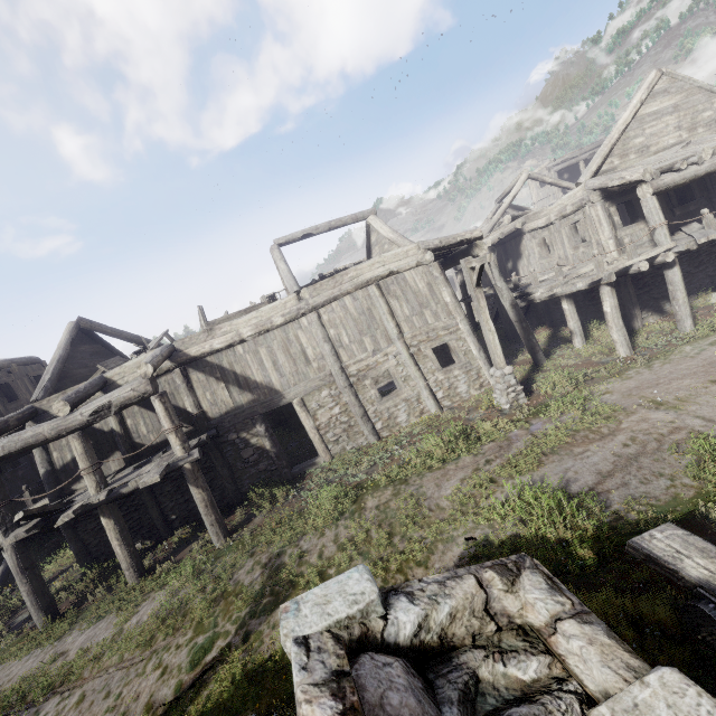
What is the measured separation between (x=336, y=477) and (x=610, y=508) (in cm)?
720

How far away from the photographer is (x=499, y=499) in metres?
7.17

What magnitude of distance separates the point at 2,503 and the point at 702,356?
18692mm

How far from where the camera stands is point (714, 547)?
3.07 m

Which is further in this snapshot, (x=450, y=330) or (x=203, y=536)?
(x=450, y=330)

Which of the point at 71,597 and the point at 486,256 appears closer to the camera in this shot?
the point at 486,256

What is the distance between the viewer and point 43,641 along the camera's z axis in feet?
27.1

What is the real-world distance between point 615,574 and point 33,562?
1304 cm

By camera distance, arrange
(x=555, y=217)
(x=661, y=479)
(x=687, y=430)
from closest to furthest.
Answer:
(x=661, y=479)
(x=687, y=430)
(x=555, y=217)

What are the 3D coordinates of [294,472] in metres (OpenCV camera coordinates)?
(-2.16, 3.92, 12.25)

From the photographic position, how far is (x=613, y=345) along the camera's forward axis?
12.8 m

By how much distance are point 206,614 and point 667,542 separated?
7819 millimetres

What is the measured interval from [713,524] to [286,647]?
6509 millimetres

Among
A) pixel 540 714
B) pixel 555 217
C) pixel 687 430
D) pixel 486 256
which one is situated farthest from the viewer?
pixel 555 217

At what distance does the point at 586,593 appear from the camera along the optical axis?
188 inches

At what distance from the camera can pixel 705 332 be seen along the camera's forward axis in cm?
1104

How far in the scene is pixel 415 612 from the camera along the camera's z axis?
1727mm

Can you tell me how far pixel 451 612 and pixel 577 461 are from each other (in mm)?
7003

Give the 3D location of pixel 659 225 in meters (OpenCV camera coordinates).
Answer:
(9.82, -4.32, 11.66)

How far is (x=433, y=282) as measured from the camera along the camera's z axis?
1291cm

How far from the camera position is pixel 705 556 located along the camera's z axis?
9.89 feet

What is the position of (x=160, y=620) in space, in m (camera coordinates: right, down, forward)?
(-4.15, 5.51, 7.52)

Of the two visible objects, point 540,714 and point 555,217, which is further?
point 555,217
